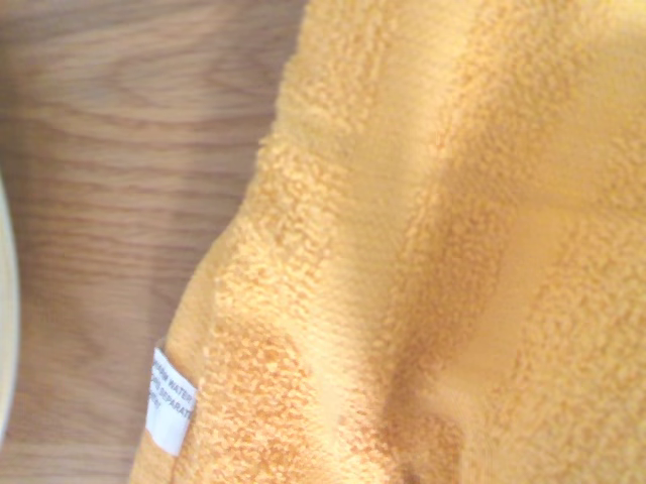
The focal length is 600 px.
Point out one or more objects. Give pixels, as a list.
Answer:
- wooden bench [122, 151]
- yellow towel [434, 232]

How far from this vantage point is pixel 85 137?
0.184 meters
